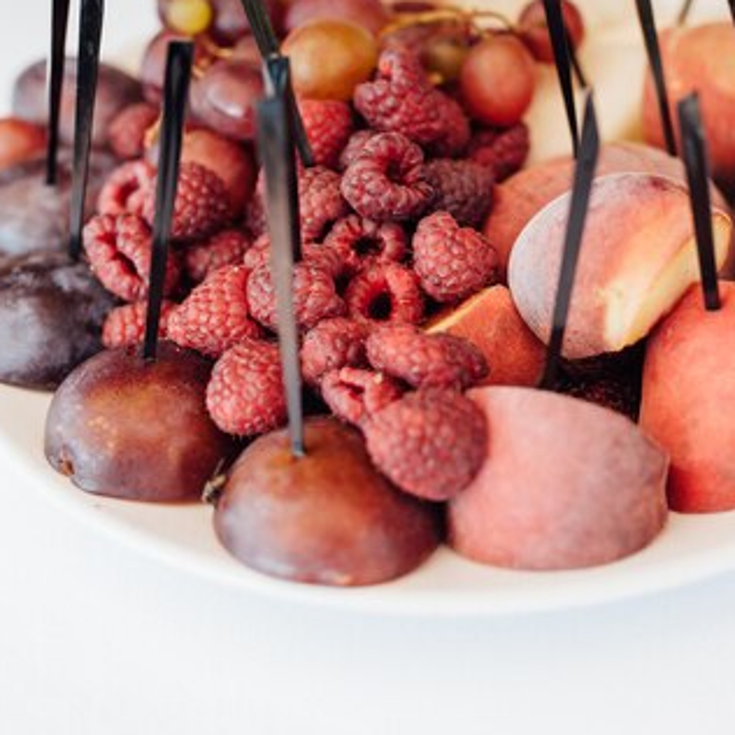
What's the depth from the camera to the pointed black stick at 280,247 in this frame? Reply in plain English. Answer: The distance from the camera to the pointed black stick at 280,247 is 48.5 centimeters.
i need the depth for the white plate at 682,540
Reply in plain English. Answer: The depth of the white plate at 682,540 is 50.0 centimeters.
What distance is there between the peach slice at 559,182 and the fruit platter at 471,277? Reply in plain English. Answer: Measured point to point, the peach slice at 559,182 and the fruit platter at 471,277 are 5.6 centimeters apart.
